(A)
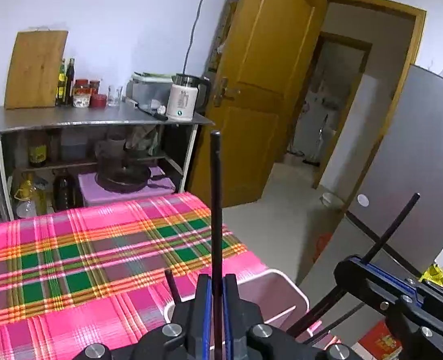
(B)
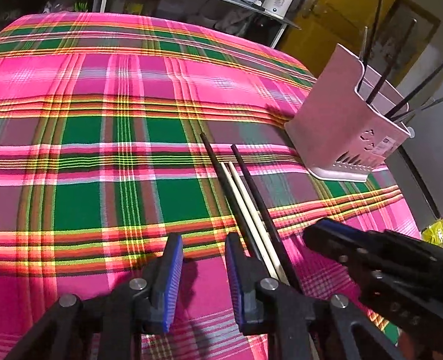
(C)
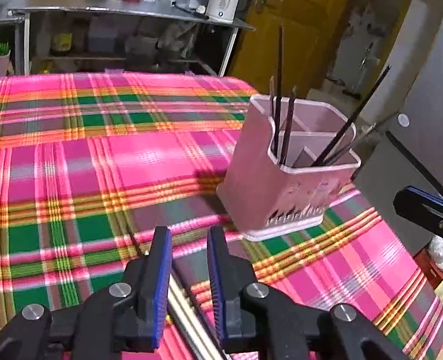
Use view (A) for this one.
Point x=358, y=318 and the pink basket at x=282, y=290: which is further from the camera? Point x=358, y=318.
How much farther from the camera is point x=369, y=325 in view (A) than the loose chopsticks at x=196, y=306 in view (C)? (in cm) 69.1 cm.
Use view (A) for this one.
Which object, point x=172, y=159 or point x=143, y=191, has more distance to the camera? Point x=172, y=159.
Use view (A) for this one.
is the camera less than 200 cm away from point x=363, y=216 Yes.
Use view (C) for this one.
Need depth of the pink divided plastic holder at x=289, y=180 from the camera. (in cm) 28.7 cm.
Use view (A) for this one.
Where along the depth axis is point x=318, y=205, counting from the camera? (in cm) 262.6 cm.
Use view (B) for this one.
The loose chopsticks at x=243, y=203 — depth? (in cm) 19.8 cm.
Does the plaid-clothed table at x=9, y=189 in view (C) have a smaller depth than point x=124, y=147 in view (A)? Yes.
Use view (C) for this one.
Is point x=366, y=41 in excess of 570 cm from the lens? No.
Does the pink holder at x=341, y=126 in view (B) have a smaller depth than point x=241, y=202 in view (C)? Yes.
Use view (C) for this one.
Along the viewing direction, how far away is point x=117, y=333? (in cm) 6.5 cm.
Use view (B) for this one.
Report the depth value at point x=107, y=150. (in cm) 17.6 cm.
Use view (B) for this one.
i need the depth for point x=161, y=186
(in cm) 17.9 cm.
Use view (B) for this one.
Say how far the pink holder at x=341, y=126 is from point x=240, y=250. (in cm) 19.7 cm.
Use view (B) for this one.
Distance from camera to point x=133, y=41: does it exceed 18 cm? Yes.
